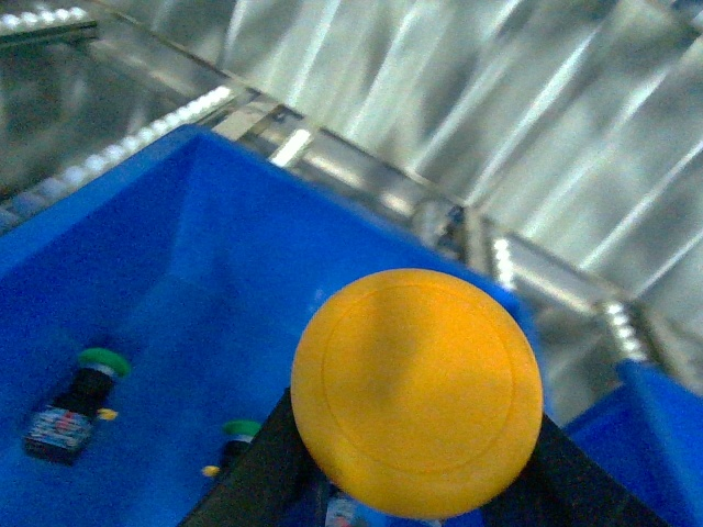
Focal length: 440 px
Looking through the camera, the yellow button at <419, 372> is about 6.8 cm away.
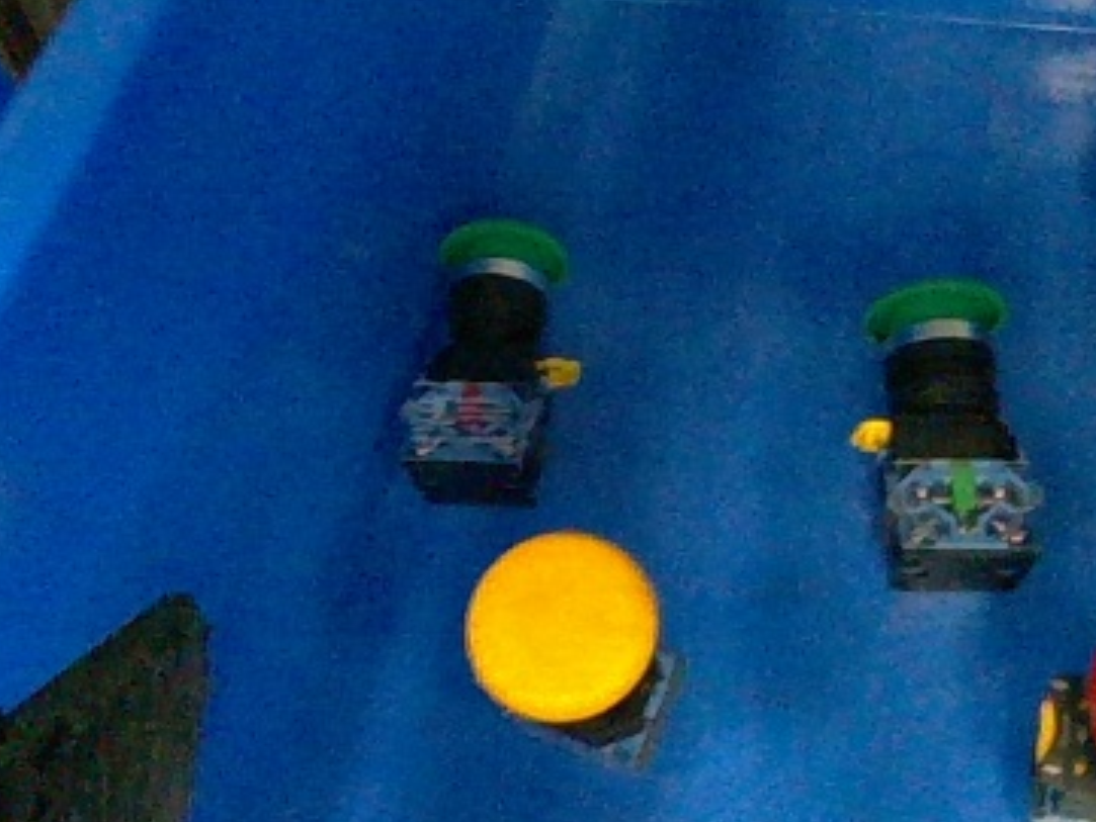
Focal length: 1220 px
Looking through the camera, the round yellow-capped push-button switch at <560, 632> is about 24.1 cm away.
